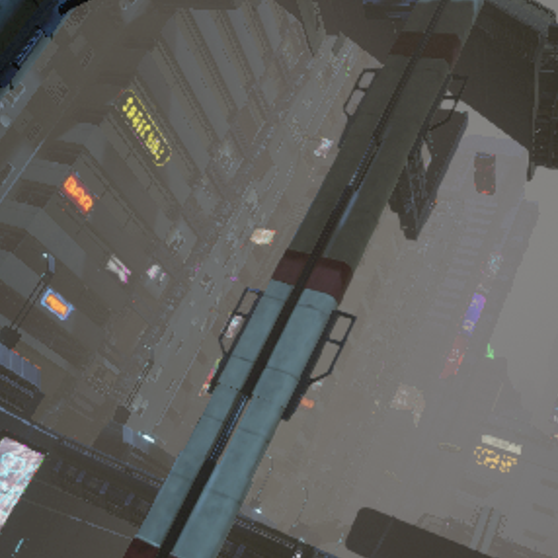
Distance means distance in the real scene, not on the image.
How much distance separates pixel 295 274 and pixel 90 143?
2406 cm

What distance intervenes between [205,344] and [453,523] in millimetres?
36946

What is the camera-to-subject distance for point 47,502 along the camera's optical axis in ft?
87.8

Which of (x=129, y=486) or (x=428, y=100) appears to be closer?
(x=428, y=100)

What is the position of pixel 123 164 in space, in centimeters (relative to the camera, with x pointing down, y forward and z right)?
(-656, 4056, -938)

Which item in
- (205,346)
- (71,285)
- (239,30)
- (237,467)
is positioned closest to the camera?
(237,467)

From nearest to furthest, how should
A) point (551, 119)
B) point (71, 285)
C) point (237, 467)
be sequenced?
1. point (237, 467)
2. point (551, 119)
3. point (71, 285)

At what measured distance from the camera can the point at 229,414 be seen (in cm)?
1645

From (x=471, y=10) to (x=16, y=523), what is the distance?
85.8 ft

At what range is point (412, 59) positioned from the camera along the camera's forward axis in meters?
21.2

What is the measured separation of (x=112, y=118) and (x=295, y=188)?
99.2 ft

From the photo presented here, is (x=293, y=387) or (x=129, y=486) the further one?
(x=129, y=486)

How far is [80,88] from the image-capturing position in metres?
40.8

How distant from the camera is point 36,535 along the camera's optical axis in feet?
87.8

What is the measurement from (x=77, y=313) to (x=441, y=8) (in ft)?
88.7

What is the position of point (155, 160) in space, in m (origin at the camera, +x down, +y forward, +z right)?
(-7.14, 42.48, -7.83)

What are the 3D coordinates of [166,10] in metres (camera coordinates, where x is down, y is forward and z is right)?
(-16.39, 43.33, -6.92)

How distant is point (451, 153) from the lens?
27.3m

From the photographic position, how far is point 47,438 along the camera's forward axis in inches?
1031

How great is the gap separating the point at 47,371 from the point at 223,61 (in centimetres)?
2452

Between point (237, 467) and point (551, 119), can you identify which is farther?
point (551, 119)

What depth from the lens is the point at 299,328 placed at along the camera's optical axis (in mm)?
17052

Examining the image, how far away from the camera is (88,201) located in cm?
3866
